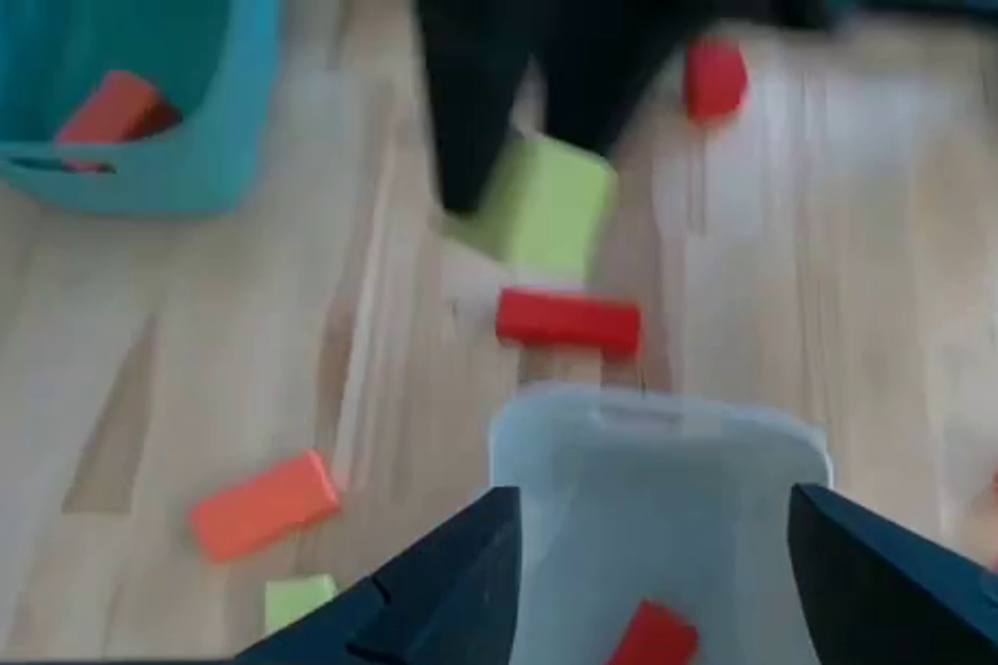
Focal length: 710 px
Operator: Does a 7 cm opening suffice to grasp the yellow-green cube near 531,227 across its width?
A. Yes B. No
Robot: A
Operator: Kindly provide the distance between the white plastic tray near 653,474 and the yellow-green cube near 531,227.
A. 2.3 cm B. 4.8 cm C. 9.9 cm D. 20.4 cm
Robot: D
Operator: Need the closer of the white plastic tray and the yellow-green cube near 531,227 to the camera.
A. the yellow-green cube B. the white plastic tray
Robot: A
